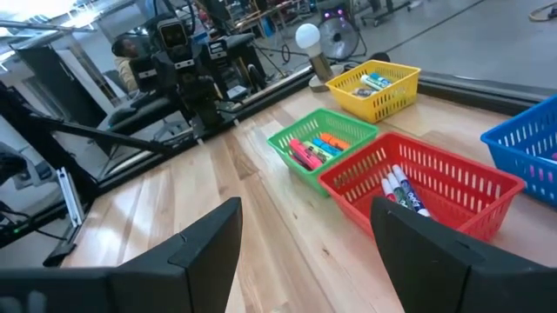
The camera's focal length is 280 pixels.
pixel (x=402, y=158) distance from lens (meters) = 0.34
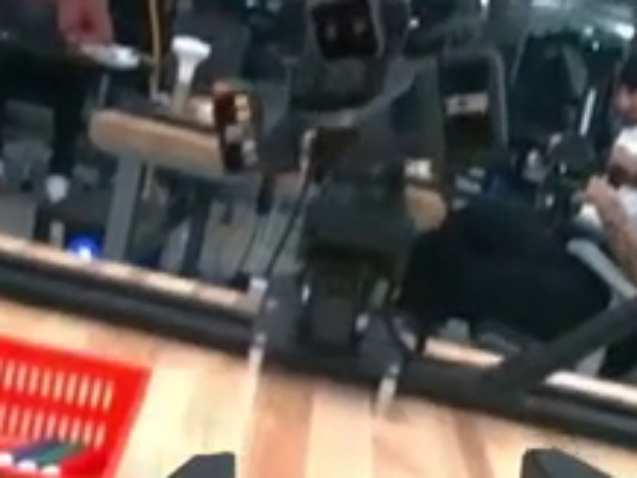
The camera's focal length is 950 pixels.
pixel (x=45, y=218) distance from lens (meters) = 2.75
